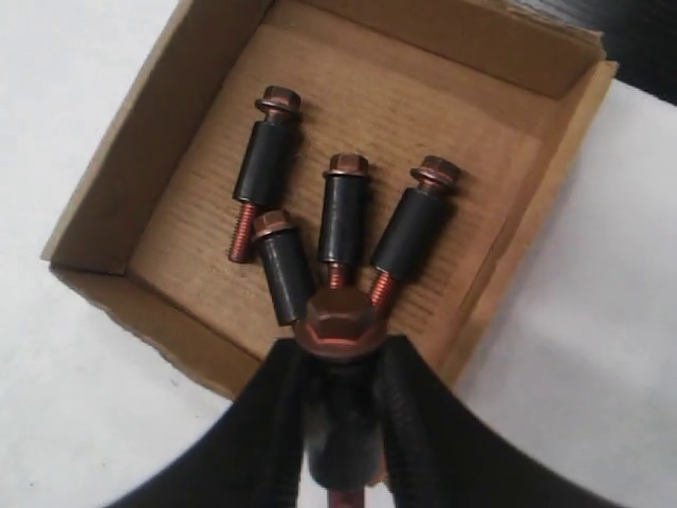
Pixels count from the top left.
Looking through the camera, the cardboard box @ (530, 201) is about 16.3 cm away.
Point (33, 96) sits 27.1 cm from the camera.
Looking at point (546, 319) and point (140, 204), the camera sits closer to point (546, 319).
The distance from the camera to point (273, 491) is 6.8 cm.
Point (168, 39) has a depth from the camera of 20.5 cm.
The distance between the lens and point (214, 207) is 23.4 cm.
Between point (273, 491) and the cardboard box @ (530, 201), the distance is 12.4 cm.
